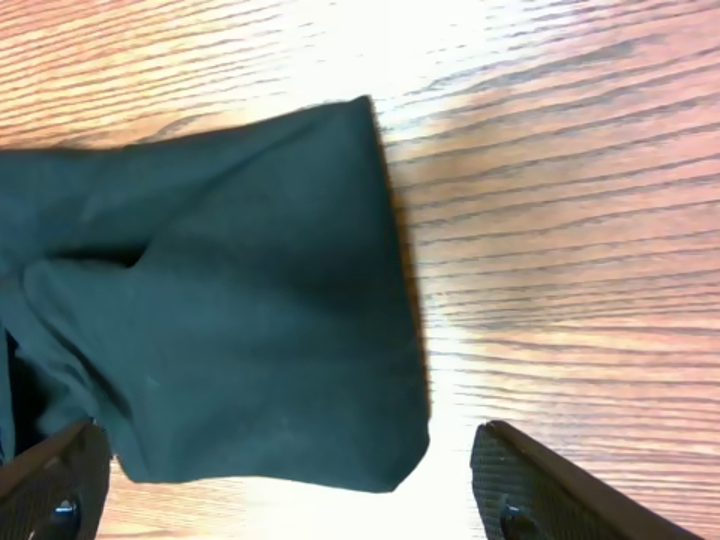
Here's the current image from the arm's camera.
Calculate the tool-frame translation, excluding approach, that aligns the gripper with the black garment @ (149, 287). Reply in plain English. The gripper should go 2.9 inches to the left and 1.6 inches down.
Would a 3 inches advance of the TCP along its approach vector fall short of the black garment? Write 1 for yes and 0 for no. 1
